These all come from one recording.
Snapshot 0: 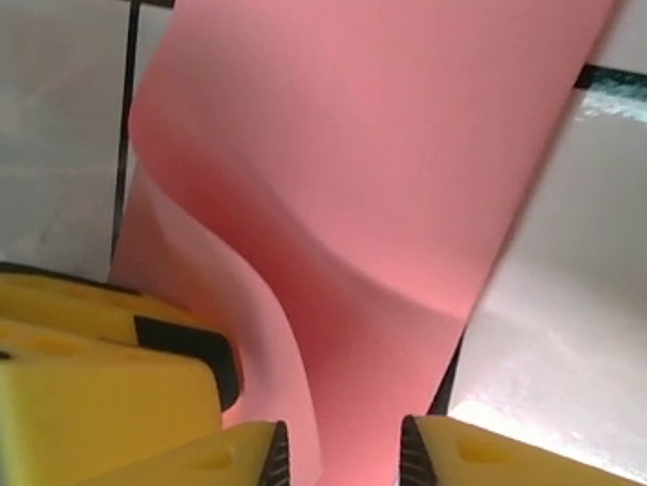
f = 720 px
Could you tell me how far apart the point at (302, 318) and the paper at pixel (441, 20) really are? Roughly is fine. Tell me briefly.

Just about 67 millimetres.

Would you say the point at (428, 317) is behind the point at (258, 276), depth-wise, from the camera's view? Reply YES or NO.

NO

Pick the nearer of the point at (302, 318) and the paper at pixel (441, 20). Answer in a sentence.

The paper at pixel (441, 20) is closer to the camera.

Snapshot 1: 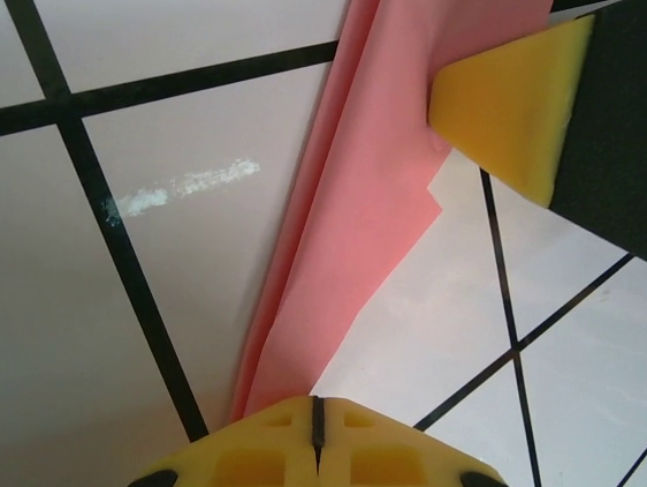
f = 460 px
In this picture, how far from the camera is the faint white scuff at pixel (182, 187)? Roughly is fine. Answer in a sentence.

It's roughly 85 millimetres from the lens.

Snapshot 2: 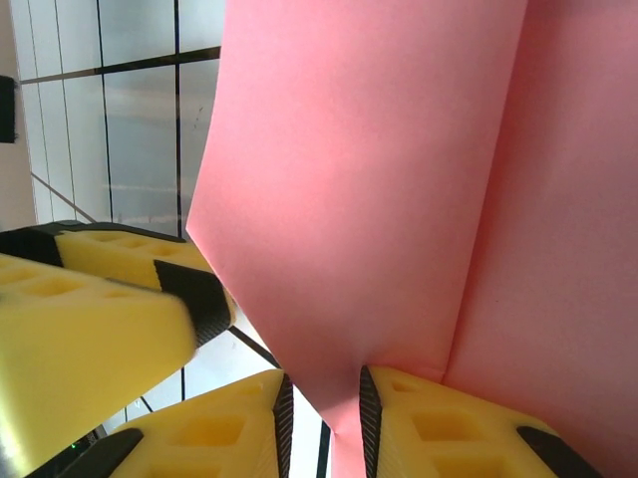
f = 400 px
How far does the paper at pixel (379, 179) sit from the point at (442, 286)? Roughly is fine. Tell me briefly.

Just about 25 millimetres.

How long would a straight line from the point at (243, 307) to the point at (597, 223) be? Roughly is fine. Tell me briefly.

Estimated: 78 millimetres.

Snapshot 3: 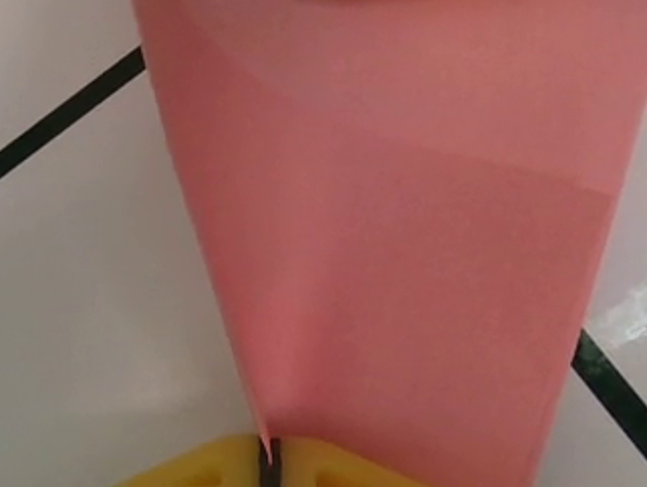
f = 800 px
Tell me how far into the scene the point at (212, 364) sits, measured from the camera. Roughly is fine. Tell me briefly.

Around 105 millimetres.

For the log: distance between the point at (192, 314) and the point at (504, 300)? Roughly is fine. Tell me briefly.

Around 40 millimetres, point to point.

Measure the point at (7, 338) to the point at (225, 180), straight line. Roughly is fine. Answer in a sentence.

The distance is about 38 millimetres.

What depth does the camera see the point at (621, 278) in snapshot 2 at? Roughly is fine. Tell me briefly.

60 millimetres.

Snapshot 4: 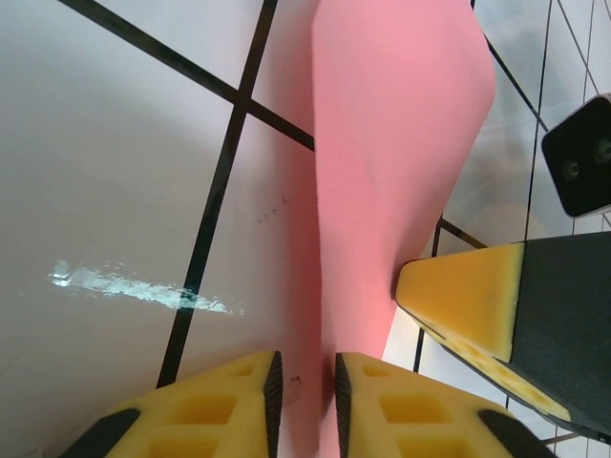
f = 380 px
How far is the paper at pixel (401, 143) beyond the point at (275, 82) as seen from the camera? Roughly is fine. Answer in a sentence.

That's about 38 millimetres.

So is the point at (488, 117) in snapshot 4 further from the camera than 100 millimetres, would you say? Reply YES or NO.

YES

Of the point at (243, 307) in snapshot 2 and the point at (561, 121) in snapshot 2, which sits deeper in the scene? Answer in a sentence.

The more distant is the point at (243, 307) in snapshot 2.

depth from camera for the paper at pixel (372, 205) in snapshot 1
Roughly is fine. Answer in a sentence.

I'd say 109 millimetres.

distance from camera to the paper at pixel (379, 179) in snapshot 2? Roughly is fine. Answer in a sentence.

It's 78 millimetres away.

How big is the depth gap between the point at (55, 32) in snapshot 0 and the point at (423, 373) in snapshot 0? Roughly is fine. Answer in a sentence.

Depth difference is 59 millimetres.

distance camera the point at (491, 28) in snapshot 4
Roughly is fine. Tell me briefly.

Depth: 191 millimetres.

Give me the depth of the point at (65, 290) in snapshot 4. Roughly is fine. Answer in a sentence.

It's 69 millimetres away.

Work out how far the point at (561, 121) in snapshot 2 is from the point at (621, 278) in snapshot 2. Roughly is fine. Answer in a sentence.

I'd say 26 millimetres.

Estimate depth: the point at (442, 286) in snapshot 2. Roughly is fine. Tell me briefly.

Approximately 80 millimetres.

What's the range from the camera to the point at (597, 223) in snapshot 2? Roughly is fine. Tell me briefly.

Estimated at 62 millimetres.

